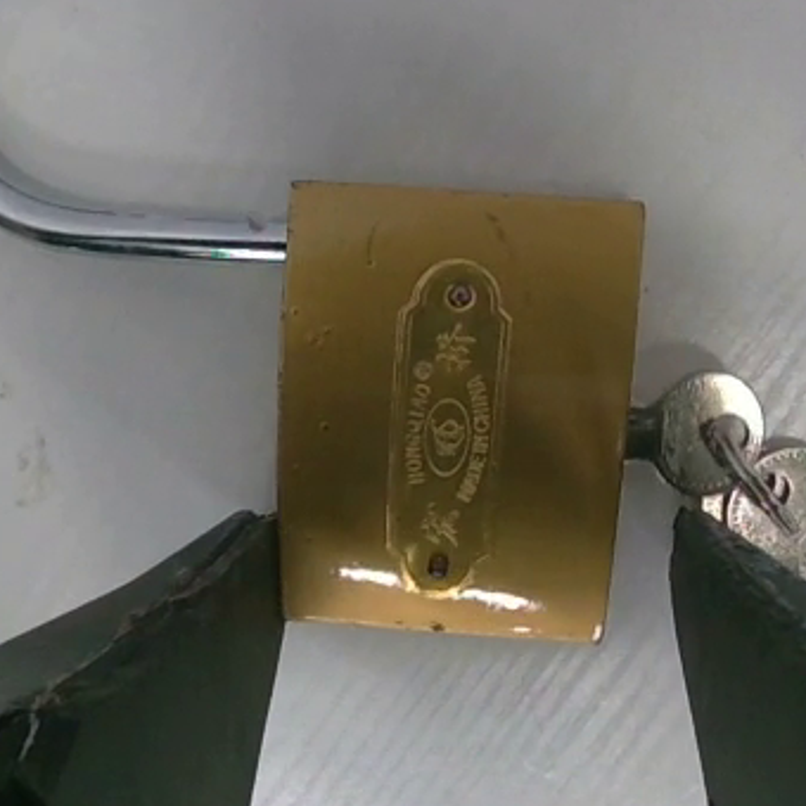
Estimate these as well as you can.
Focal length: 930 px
- How wide is the brass padlock seen at 458,325 from the gripper's point of view? Give it in m. Digits only.
= 0.049
- What depth would a depth sensor at the camera report for the small key seen at 669,439? Give it in m. Digits only.
= 0.146
